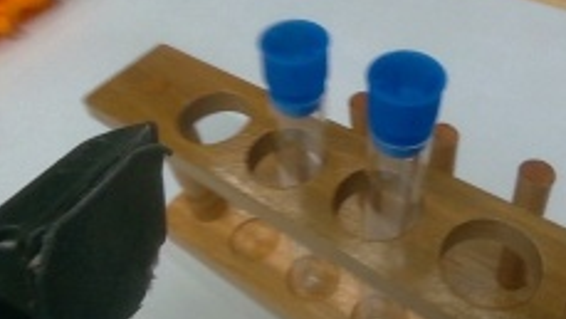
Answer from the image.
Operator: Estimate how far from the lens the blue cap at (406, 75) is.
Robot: 4.3 inches
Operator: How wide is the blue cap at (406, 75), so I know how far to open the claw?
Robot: 0.5 inches
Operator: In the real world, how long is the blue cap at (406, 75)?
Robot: 0.8 inches
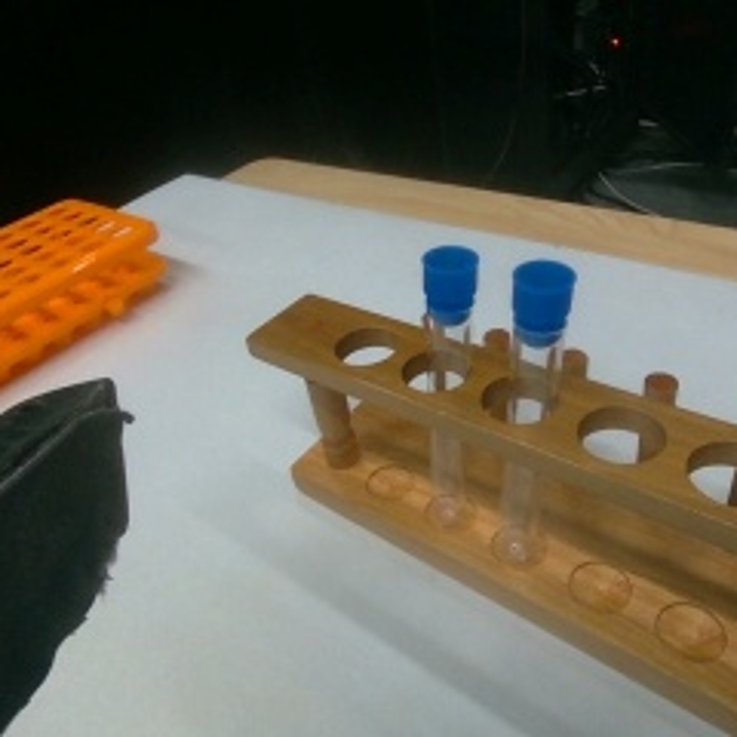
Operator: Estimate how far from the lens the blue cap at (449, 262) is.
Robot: 7.4 inches
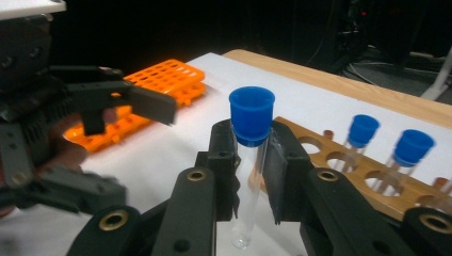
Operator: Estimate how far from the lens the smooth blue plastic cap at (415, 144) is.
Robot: 5.2 inches
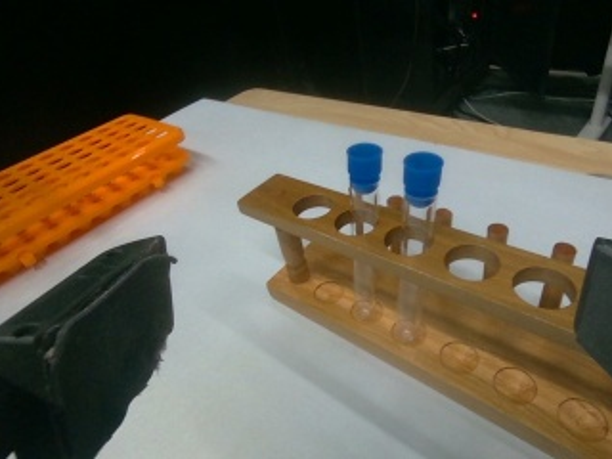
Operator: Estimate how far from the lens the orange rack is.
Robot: 13.9 inches
